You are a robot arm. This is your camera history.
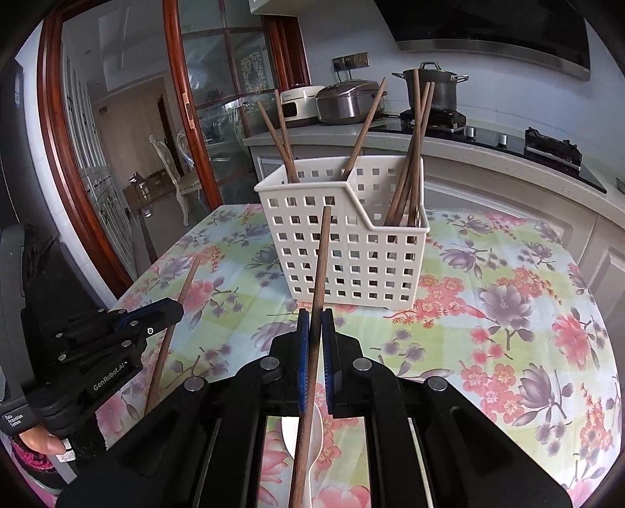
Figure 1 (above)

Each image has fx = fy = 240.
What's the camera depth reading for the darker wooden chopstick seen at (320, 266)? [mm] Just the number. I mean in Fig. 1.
155
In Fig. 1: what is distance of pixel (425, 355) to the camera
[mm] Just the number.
203
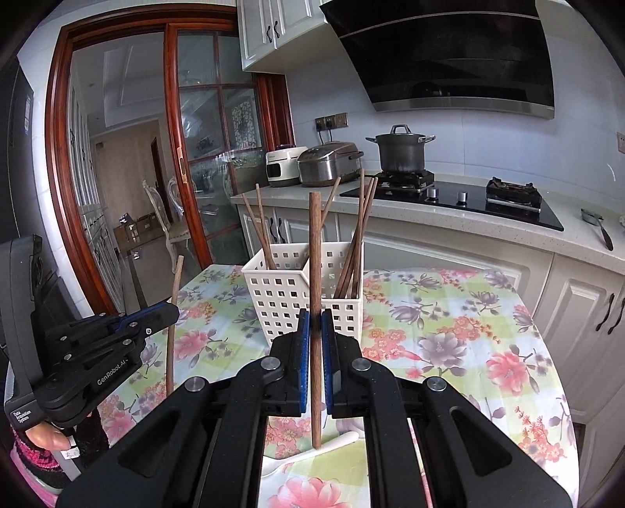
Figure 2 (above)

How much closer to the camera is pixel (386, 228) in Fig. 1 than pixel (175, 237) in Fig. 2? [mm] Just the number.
2124
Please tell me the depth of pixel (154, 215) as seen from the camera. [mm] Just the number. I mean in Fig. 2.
4763
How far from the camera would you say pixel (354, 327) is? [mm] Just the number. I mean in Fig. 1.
247
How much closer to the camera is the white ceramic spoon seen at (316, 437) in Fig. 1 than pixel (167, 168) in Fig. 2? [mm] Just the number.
3895
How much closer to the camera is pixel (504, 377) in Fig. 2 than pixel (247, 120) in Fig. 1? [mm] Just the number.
1098
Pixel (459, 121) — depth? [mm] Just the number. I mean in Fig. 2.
851
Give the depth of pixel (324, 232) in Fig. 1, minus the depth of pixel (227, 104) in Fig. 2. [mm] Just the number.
-1150
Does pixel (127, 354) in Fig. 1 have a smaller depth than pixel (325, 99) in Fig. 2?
yes
